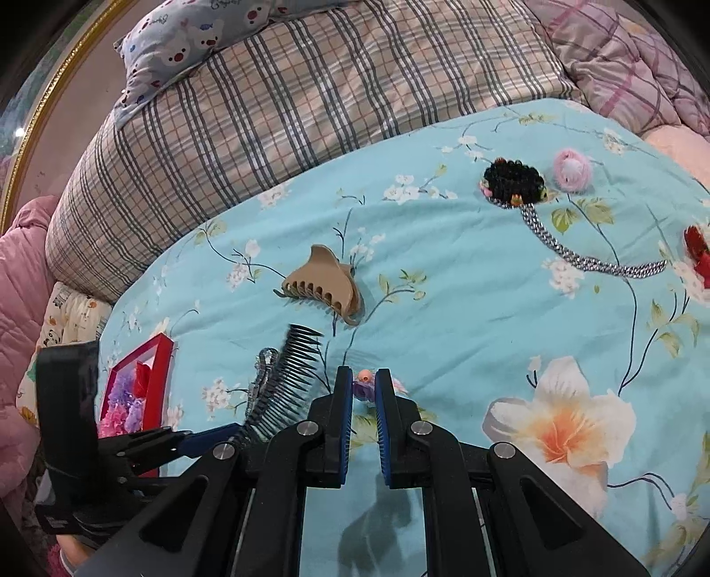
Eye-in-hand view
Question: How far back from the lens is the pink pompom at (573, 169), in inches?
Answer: Roughly 7.1 inches.

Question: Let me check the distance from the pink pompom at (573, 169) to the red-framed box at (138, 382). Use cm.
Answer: Roughly 59.6 centimeters.

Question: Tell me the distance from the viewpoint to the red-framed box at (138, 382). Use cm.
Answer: Roughly 29.2 centimeters.

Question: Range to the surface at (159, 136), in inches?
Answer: Roughly 12.5 inches.

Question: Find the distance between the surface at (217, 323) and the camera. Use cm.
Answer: Roughly 33.7 centimeters.

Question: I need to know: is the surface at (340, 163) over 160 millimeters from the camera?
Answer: Yes.

